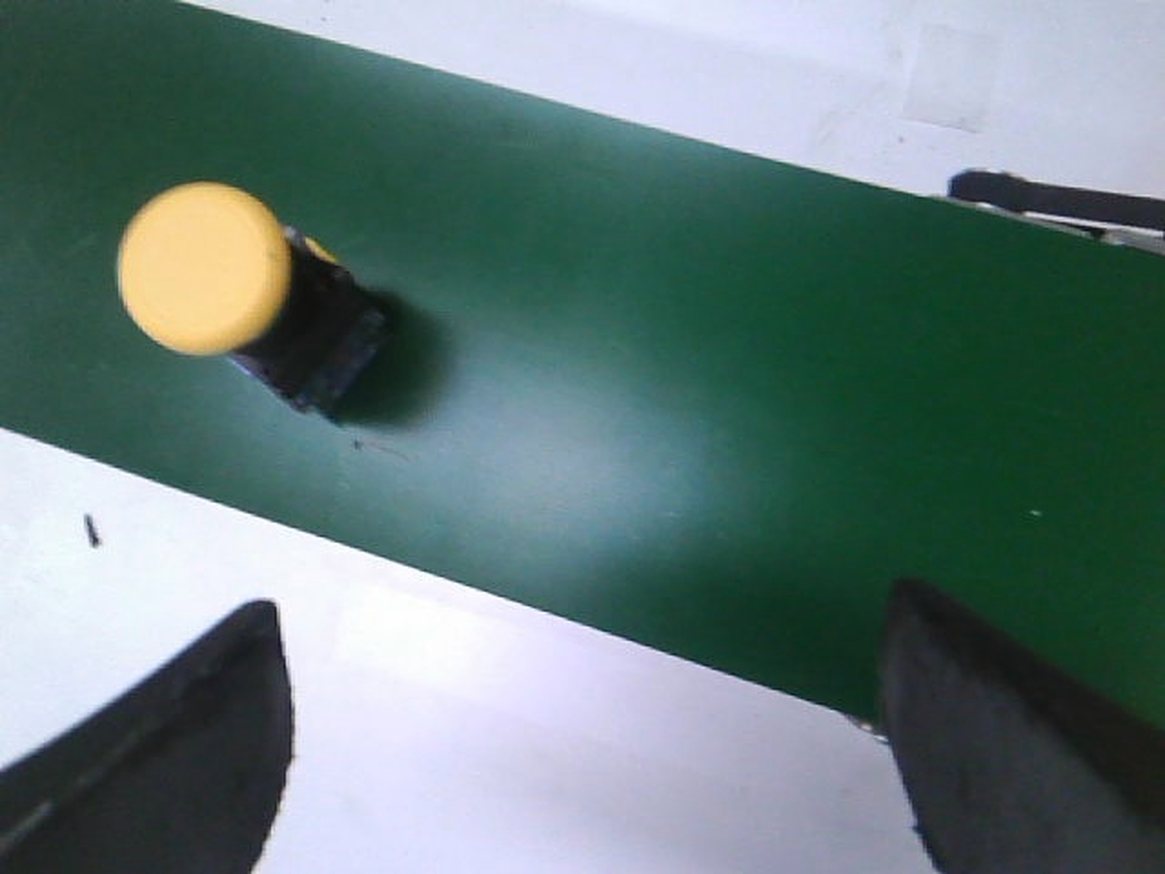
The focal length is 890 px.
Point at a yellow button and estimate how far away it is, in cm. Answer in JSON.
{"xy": [204, 259], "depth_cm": 19.2}
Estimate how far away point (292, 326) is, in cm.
21.6
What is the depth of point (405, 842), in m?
0.32
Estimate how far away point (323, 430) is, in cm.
26.5
